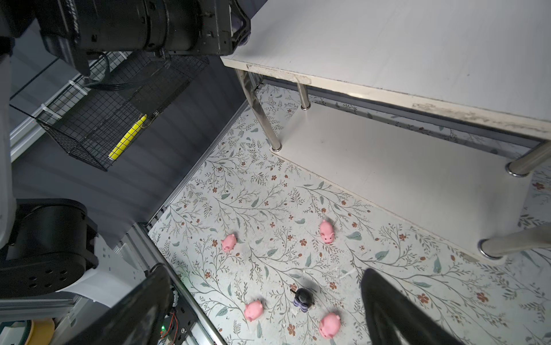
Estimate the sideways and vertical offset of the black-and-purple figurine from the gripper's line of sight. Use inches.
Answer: 3.1 inches right and 12.3 inches down
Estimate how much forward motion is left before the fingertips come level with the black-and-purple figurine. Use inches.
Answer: approximately 6.8 inches
